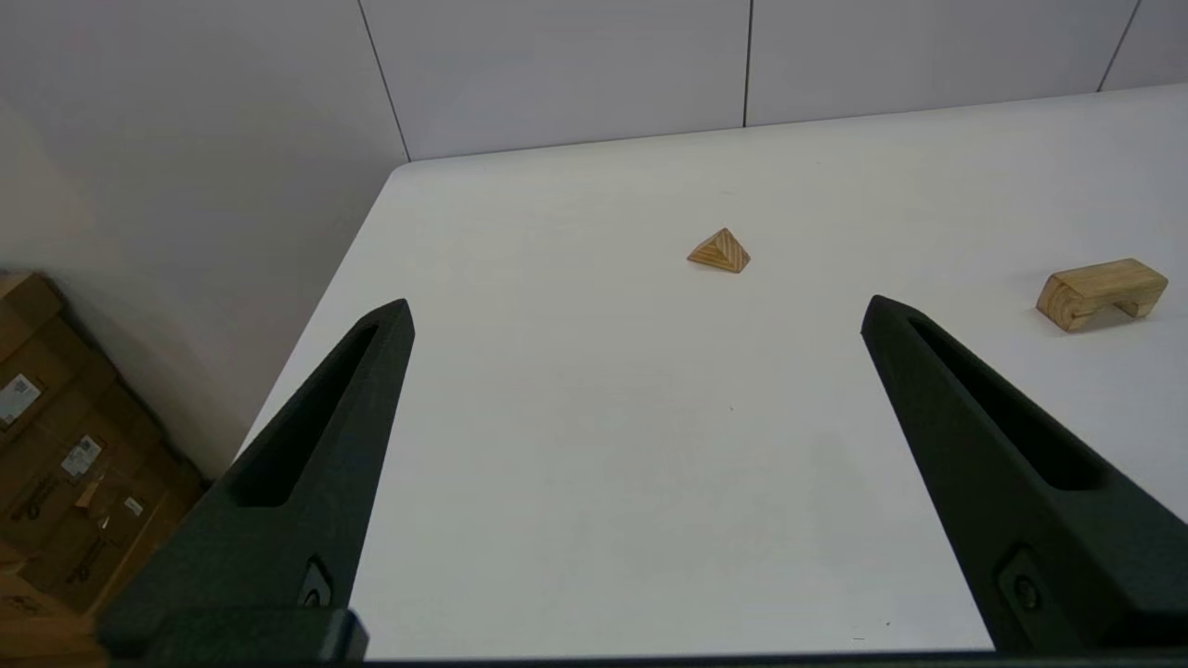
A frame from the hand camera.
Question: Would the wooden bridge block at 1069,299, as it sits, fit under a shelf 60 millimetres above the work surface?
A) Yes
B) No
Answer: A) Yes

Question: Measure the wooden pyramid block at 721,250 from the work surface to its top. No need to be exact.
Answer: 18 millimetres

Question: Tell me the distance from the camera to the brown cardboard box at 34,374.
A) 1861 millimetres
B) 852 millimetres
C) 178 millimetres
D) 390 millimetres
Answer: B) 852 millimetres

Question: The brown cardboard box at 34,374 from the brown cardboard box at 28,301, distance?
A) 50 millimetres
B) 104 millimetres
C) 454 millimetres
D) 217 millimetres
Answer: B) 104 millimetres

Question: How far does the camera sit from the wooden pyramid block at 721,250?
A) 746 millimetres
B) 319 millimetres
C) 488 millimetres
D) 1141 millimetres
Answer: C) 488 millimetres

